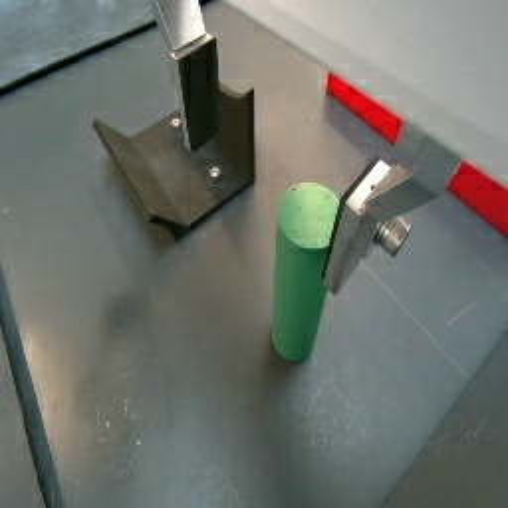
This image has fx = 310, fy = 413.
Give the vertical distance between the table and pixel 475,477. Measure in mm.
approx. 30 mm
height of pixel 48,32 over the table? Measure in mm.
approx. 26 mm
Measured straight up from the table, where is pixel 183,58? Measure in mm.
approx. 140 mm
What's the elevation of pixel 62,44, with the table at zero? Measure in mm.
approx. 16 mm
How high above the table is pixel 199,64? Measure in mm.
approx. 135 mm
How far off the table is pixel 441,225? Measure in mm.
approx. 0 mm
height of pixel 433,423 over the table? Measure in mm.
approx. 0 mm
